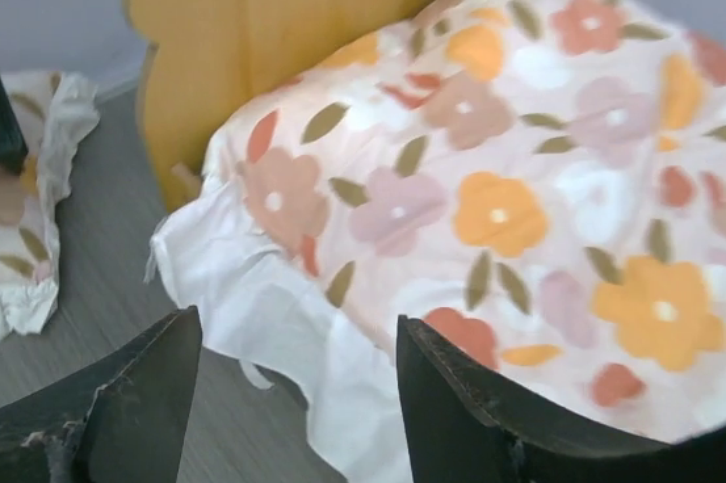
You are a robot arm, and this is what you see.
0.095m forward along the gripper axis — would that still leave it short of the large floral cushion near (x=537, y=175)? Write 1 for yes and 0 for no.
1

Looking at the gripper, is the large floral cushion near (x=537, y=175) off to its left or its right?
right

